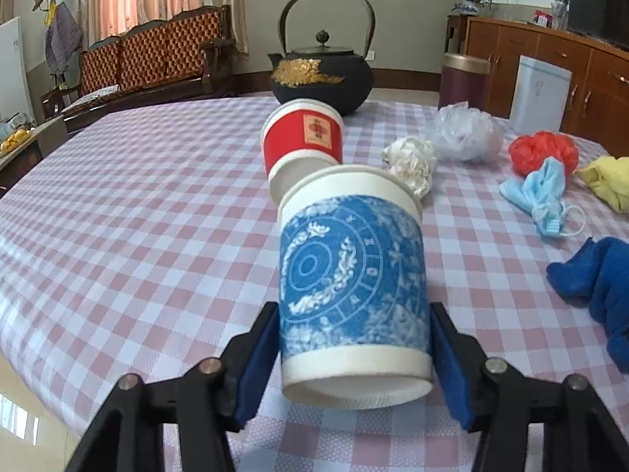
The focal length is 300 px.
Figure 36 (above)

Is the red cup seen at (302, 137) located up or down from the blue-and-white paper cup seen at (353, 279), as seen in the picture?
up
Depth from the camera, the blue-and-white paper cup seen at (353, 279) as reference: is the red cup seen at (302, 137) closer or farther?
farther
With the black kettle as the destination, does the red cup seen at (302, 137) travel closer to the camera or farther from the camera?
farther
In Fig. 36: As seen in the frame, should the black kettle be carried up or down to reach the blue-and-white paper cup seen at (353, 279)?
down
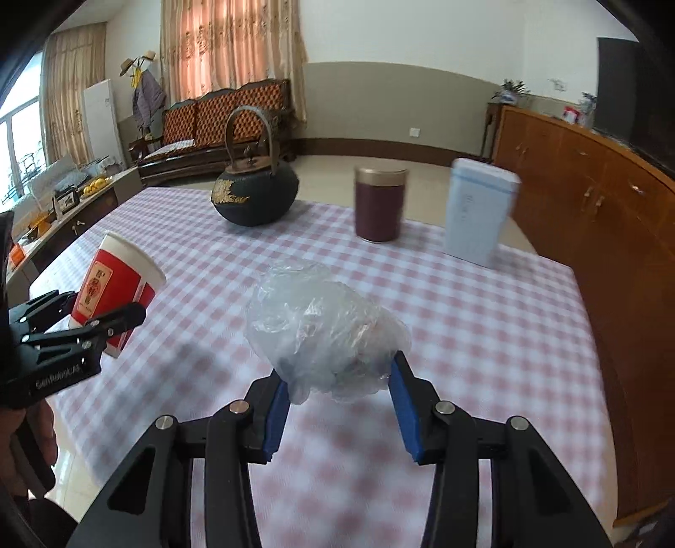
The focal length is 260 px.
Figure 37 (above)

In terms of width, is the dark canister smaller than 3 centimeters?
No
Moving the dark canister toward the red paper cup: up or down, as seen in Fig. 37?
down
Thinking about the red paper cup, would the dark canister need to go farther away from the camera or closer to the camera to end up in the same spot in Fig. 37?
closer
